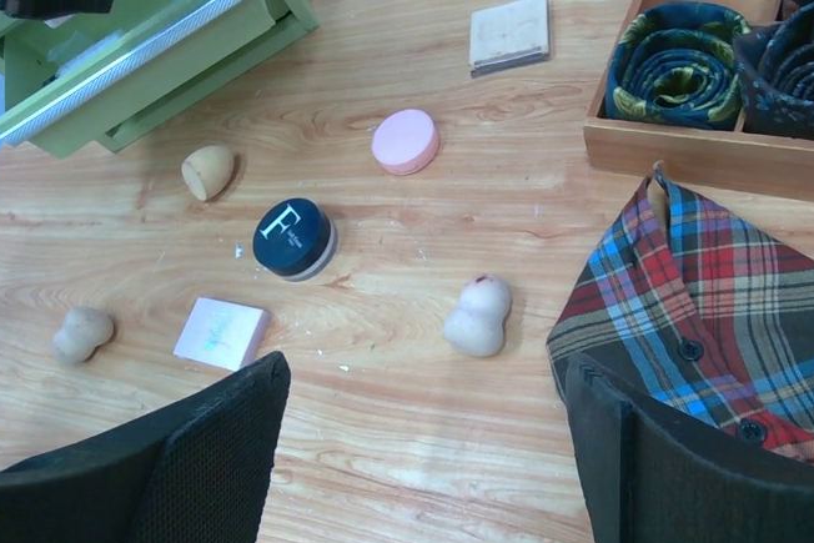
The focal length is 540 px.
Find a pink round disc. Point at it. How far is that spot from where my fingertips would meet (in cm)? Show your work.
Where the fingertips would meet: at (428, 367), depth ~ 14.9 cm
Pink round disc: at (405, 146), depth ~ 42.7 cm
Ahead = object depth - fingertip depth = 42.7 - 14.9 = 27.8 cm
Right of the fingertips ~ -3.0 cm
Down from the fingertips ~ -13.9 cm
Distance = sqrt(ahead**2 + right**2 + down**2) = sqrt(27.8**2 + (-3.0)**2 + (-13.9)**2) = 31.2 cm
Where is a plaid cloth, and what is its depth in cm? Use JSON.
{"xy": [732, 327], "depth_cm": 30.1}
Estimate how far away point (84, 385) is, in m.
0.471
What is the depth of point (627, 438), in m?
0.098
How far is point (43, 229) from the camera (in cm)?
59.2
